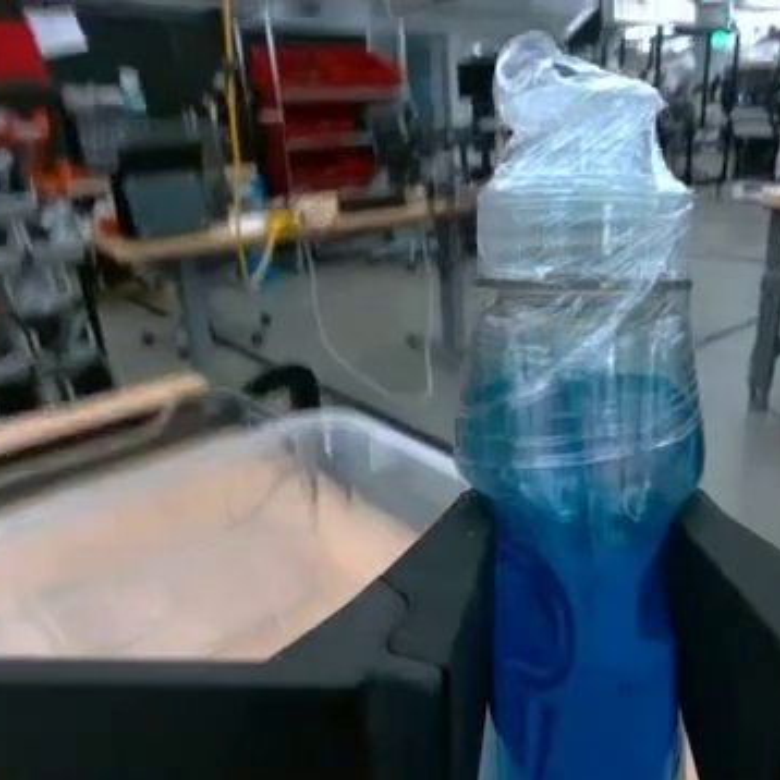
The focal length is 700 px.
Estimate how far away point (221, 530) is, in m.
0.384
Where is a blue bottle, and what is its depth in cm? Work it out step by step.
Location: (585, 415)
Opposite edges: (462, 407), (700, 407)
Span in the image = 700 - 462 = 238 px
Actual span ≈ 3.2 cm
Depth = focal length × actual span / span in the image = 700 × 3.2 / 238 = 9.4 cm
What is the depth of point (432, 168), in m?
3.097
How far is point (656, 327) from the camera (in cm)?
9.1
